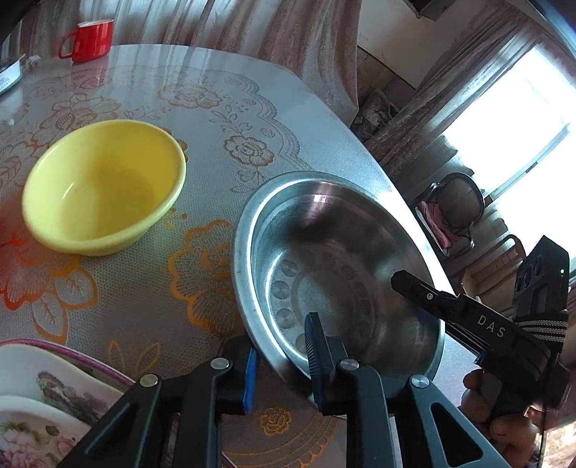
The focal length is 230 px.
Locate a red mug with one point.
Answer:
[90,40]

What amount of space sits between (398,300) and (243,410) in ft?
0.535

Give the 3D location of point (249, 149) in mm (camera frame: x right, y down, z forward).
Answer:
(-42, -94, 247)

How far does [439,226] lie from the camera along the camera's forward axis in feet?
5.328

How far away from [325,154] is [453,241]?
1.833 metres

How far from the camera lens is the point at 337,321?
169 millimetres

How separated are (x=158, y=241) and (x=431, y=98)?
2.356 m

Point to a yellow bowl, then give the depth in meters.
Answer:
(102,186), 0.137 meters

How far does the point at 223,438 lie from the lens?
0.301 ft

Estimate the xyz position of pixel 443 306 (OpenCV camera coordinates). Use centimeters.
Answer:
(11.4, 5.0, 13.7)

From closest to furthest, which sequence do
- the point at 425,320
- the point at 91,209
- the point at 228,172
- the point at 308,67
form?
the point at 91,209, the point at 425,320, the point at 228,172, the point at 308,67

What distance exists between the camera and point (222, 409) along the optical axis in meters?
0.056

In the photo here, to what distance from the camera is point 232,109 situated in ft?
0.944

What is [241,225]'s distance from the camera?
0.117 m

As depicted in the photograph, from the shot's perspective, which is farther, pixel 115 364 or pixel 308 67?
pixel 308 67

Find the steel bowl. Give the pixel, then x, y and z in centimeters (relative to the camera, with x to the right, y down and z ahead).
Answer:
(338,265), at (4.3, 2.7, 19.4)

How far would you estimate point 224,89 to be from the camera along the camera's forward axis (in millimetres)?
316

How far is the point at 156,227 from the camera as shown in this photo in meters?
0.149

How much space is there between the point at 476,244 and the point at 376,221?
2007mm

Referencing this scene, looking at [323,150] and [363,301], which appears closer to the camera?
[363,301]
